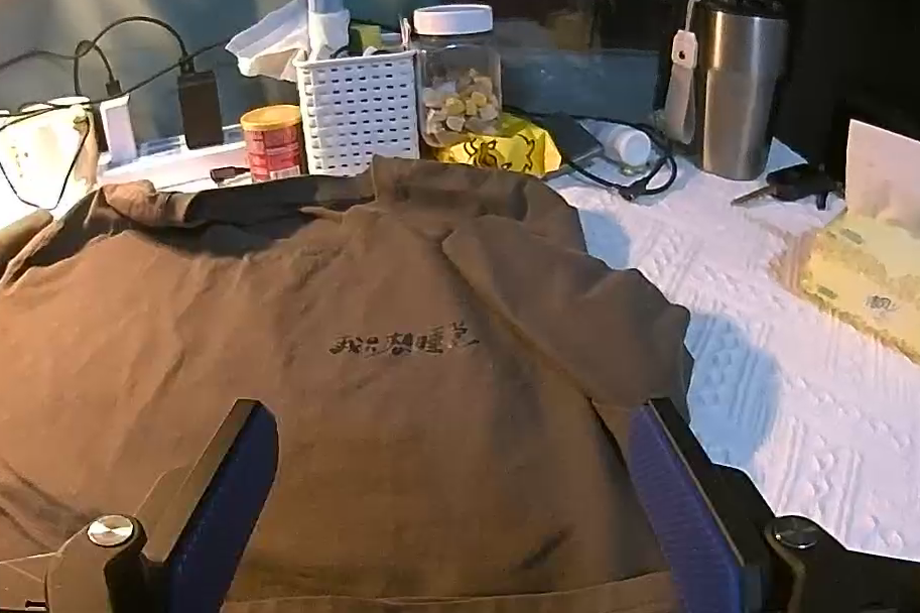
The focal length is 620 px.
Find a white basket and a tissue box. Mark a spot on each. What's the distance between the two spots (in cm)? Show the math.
White basket: pixel (357, 103), depth ≈ 48.8 cm
Tissue box: pixel (889, 280), depth ≈ 29.4 cm
Offset across the image ≈ 35.5 cm
Depth offset = 48.8 − 29.4 = 19.4 cm
Distance = √(offset across the image² + depth offset²) = √(35.5² + 19.4²) = 40.5 cm
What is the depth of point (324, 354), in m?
0.327
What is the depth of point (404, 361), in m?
0.319
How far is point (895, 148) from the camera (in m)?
0.292
